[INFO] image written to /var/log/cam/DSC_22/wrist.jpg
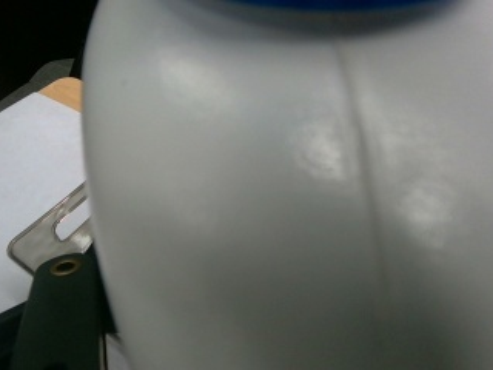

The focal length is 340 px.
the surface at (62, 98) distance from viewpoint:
47.6 cm
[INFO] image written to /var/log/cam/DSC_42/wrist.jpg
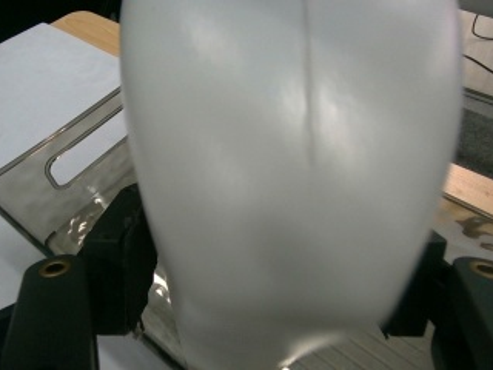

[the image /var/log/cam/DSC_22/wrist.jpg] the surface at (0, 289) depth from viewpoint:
28.5 cm
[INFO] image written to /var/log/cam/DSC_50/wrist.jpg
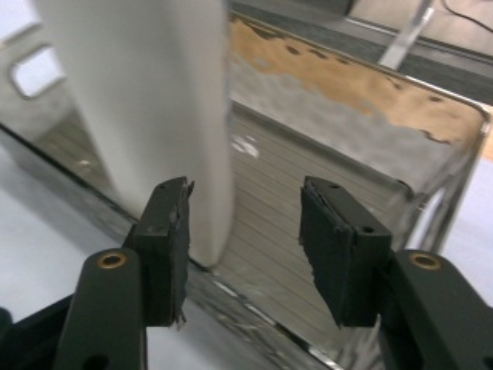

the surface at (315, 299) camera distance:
19.5 cm
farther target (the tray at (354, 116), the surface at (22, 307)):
The tray at (354, 116)
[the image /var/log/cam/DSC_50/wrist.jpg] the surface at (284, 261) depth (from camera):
20.7 cm
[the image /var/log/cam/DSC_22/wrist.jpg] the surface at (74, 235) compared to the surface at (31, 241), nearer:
The surface at (31, 241)
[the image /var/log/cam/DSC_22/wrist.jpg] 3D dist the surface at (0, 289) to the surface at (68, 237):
7.9 cm
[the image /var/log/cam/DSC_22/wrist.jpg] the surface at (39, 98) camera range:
46.1 cm
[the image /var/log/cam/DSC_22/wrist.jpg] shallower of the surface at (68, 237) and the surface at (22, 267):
The surface at (22, 267)
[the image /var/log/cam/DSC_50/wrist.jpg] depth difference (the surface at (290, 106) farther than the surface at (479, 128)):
8.0 cm
